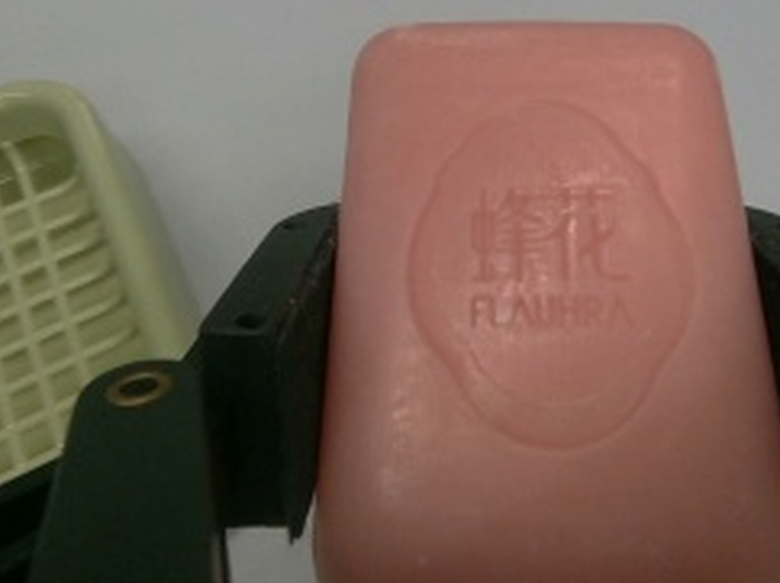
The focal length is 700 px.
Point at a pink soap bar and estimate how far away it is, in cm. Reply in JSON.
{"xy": [555, 465], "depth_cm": 6.7}
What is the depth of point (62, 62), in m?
0.228
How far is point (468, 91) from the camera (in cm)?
8.3
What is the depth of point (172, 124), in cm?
21.6
